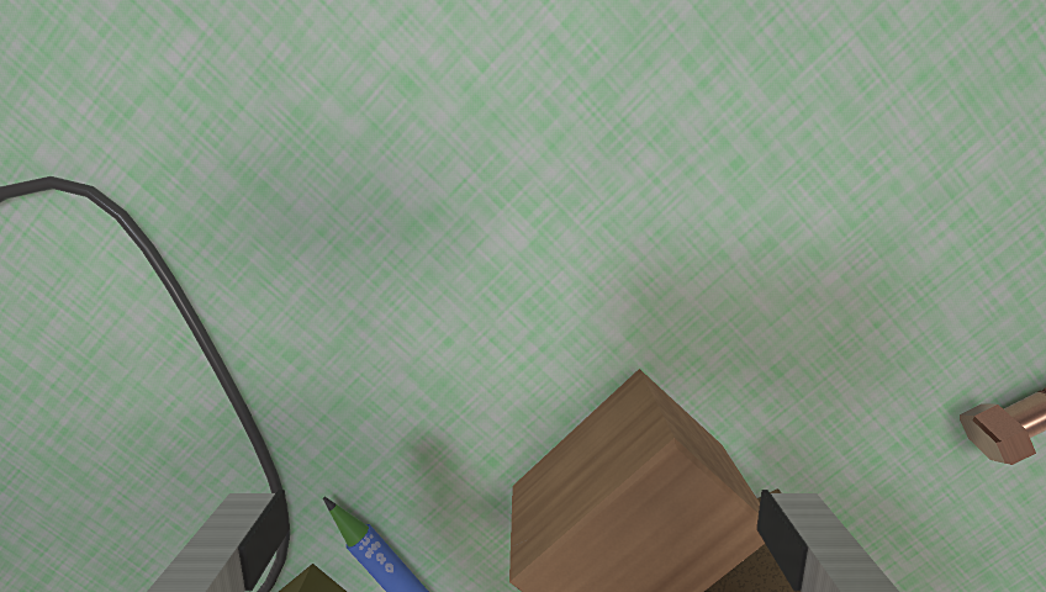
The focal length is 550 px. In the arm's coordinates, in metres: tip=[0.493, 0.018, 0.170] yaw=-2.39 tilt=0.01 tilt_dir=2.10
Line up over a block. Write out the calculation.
Block: at (632, 503)
Spot straight below the gripper: (523, 364)
Offset right in the picture: about 0.031 m
Offset up in the picture: about -0.021 m
Picture right, in the arm's axes = (cos(yaw), sin(yaw)) = (cos(-2.39), sin(-2.39)) = (-0.731, -0.683)
Picture up, in the arm's axes = (-sin(yaw), cos(yaw)) = (0.683, -0.731)
Move = offset right * picture right + offset up * picture up = 0.031 * (-0.731, -0.683) + (-0.021) * (0.683, -0.731) = (-0.037, -0.006) m
Target = tip + move = (0.493, 0.018) + (-0.037, -0.006) = (0.456, 0.012) m
Length of the move = sqrt((-0.037)^2 + (-0.006)^2) = 0.037 m
Already lined up (within 0.02 m)? 0.037 >= 0.02, so no
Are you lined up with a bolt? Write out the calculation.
Bolt: at (1007, 428)
Spot straight below the gripper: (523, 364)
Offset right in the picture: about 0.165 m
Offset up in the picture: about -0.016 m
Picture right, in the arm's axes = (cos(yaw), sin(yaw)) = (cos(-2.39), sin(-2.39)) = (-0.731, -0.683)
Picture up, in the arm's axes = (-sin(yaw), cos(yaw)) = (0.683, -0.731)
Move = offset right * picture right + offset up * picture up = 0.165 * (-0.731, -0.683) + (-0.016) * (0.683, -0.731) = (-0.132, -0.101) m
Target = tip + move = (0.493, 0.018) + (-0.132, -0.101) = (0.361, -0.083) m
Length of the move = sqrt((-0.132)^2 + (-0.101)^2) = 0.166 m
Lined up (within 0.02 m)? 0.166 >= 0.02, so no
